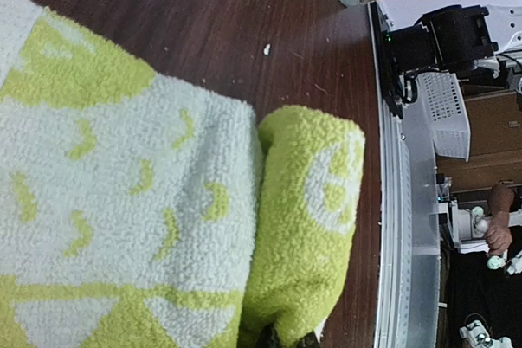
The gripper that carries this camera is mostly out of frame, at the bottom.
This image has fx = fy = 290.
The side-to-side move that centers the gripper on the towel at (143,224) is 0.034 metres left.
